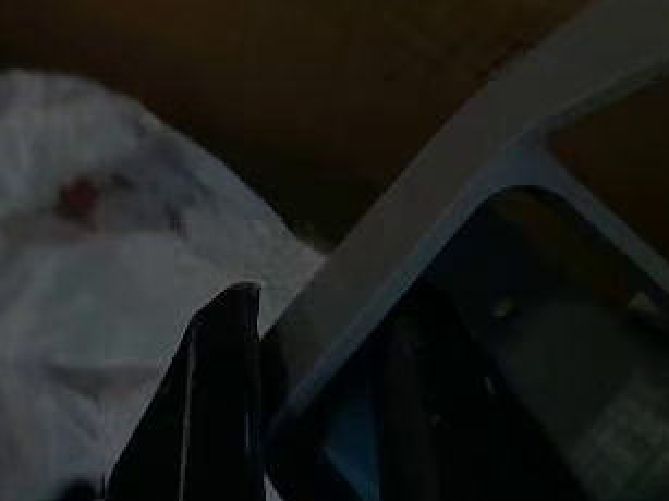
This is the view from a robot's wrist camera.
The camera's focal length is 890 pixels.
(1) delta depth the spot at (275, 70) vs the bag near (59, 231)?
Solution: 0.061 metres
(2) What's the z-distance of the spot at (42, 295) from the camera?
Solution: 0.249 metres
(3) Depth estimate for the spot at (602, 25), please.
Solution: 0.094 metres
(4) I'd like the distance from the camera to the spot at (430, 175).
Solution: 0.100 metres
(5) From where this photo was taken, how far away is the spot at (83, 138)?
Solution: 0.283 metres
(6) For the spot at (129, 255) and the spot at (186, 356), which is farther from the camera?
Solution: the spot at (129, 255)
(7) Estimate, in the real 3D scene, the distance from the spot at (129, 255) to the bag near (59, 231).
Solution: 0.022 metres
